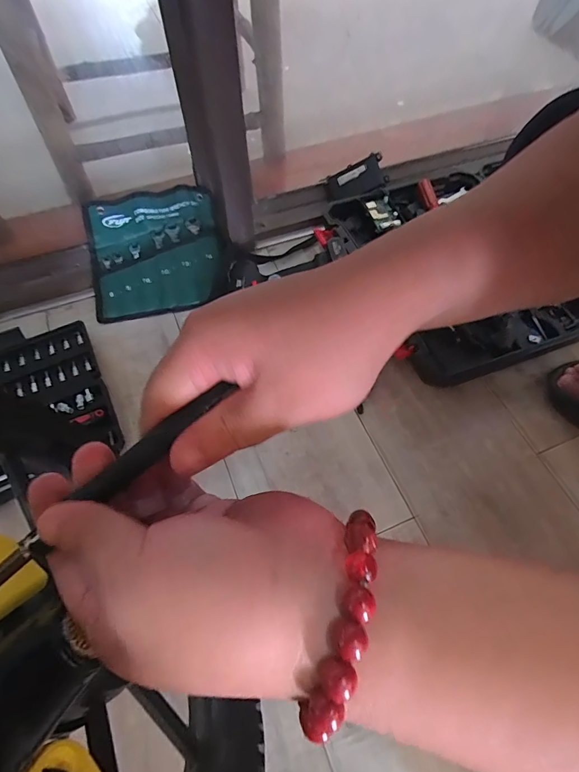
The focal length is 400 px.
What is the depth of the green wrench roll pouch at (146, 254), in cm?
66.9
